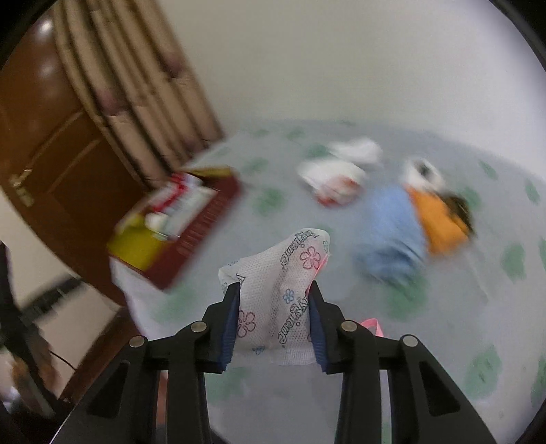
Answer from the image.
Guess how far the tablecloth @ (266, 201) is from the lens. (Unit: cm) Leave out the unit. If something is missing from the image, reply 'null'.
33.6

